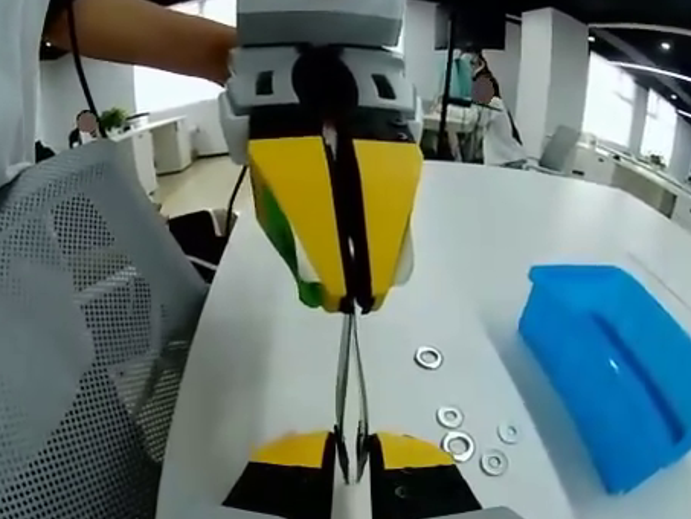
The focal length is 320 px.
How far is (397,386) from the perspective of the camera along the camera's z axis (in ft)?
0.589

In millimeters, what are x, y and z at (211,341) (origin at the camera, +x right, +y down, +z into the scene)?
(-95, 56, 208)

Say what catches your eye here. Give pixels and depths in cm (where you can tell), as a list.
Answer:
- washers [458, 438]: 14.6 cm
- tweezers [342, 374]

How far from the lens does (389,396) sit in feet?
0.571

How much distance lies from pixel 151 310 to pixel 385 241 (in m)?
0.215

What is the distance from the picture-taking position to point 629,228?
46.8cm

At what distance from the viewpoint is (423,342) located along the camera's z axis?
213mm

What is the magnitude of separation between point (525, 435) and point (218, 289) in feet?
0.838

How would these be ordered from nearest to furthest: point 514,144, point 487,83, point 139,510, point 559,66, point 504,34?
point 139,510 < point 504,34 < point 487,83 < point 514,144 < point 559,66

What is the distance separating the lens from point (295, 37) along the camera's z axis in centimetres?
12.1

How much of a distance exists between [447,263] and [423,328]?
106 mm

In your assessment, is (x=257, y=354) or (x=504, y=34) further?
(x=504, y=34)

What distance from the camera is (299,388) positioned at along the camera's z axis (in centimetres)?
17.8

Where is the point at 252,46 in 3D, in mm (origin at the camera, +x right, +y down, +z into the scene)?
(-44, -100, 123)

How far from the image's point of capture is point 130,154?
252.2 centimetres

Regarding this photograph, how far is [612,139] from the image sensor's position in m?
3.592

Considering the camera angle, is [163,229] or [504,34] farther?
[504,34]

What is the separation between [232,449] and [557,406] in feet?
0.644
